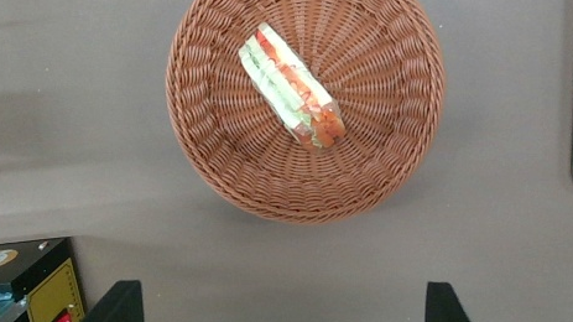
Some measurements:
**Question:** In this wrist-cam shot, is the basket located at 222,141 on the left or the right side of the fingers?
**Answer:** left

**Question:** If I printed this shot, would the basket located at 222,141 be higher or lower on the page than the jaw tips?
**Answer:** higher

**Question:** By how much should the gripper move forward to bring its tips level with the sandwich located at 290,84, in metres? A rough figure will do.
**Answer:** approximately 0.31 m

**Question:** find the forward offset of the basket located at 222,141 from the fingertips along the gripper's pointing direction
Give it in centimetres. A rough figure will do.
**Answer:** approximately 39 cm

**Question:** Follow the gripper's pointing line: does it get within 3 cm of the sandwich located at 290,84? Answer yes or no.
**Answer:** no

